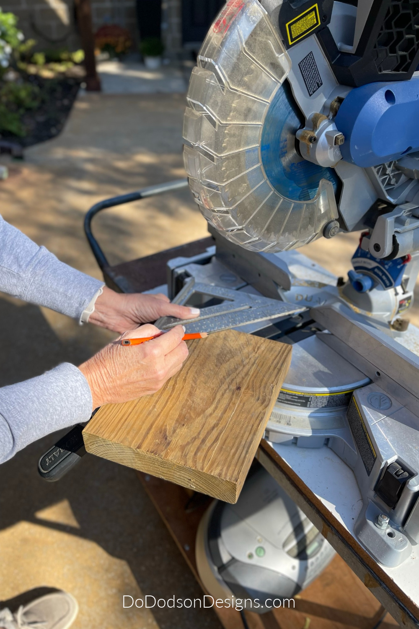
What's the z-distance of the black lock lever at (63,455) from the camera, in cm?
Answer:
93.2
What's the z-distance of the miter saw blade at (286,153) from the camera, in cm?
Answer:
94.4
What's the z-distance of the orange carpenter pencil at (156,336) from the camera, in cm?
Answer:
99.2
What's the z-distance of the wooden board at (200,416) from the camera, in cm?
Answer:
92.0
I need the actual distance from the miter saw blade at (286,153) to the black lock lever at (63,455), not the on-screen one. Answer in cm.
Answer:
49.3
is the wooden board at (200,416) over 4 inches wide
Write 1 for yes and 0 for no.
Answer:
1
